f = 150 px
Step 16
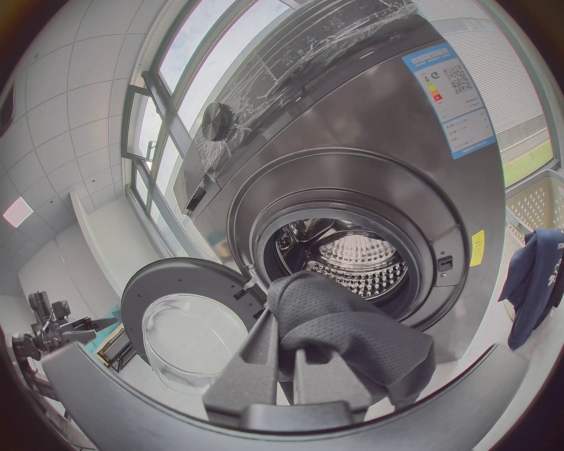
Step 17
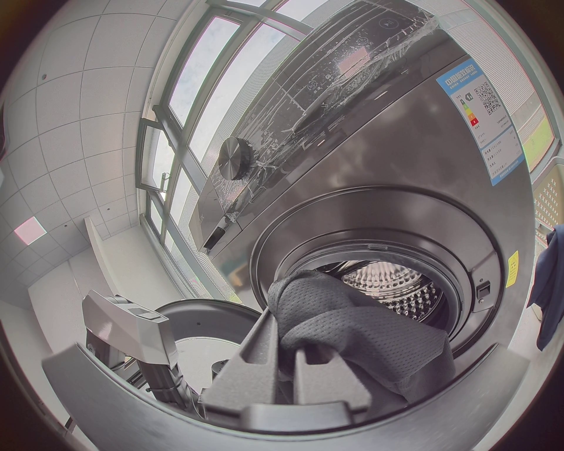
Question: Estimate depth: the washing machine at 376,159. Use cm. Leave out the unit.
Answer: 11.9

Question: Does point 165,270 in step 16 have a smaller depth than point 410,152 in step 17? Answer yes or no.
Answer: no

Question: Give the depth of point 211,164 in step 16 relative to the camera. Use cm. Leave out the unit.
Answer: 23.3

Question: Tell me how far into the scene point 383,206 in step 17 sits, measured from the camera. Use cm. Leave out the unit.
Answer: 13.8

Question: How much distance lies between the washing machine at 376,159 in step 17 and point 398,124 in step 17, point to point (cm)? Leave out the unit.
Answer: 3.8

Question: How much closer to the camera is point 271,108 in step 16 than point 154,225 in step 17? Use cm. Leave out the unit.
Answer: 302.6

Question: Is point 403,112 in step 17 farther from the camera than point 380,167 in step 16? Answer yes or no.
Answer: no

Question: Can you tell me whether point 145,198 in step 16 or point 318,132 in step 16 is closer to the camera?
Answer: point 318,132 in step 16

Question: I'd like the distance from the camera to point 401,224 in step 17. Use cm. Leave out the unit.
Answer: 13.6

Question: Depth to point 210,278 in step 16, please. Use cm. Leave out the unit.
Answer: 32.4

